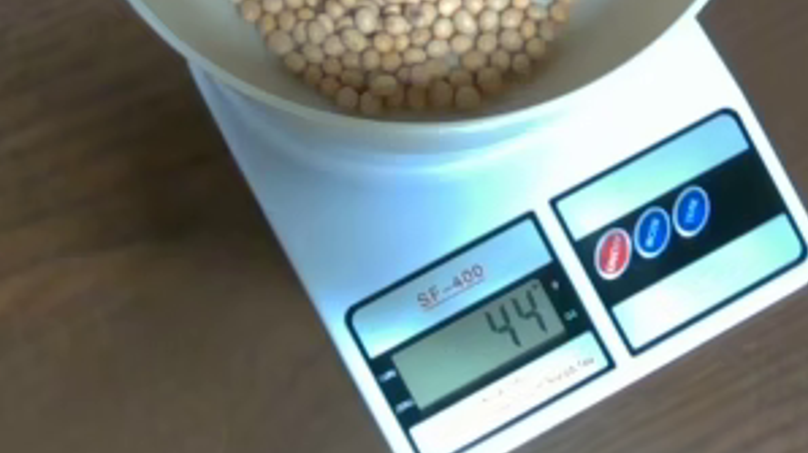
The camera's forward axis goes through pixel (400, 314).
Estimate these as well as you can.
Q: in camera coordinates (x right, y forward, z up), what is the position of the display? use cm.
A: (3.3, 27.2, -0.4)
